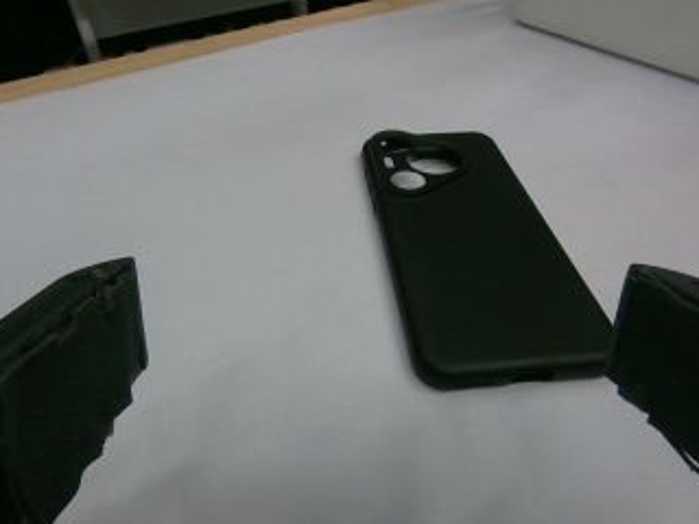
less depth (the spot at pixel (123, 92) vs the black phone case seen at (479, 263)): black phone case seen at (479, 263)
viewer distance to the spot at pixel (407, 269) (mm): 199
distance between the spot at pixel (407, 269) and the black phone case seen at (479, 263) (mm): 31
